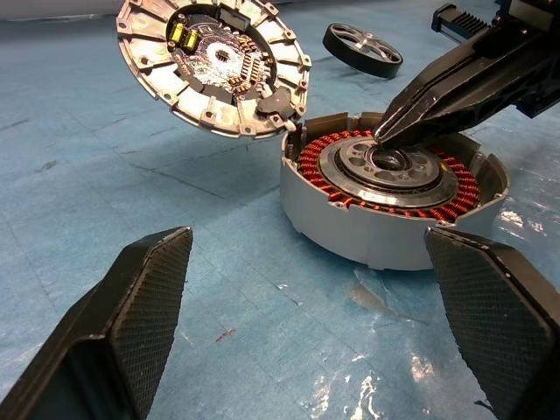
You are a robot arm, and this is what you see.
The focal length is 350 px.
the dark closed beak at <385, 133> or pixel <6, 299> nearer camera ... Pixel <6, 299>
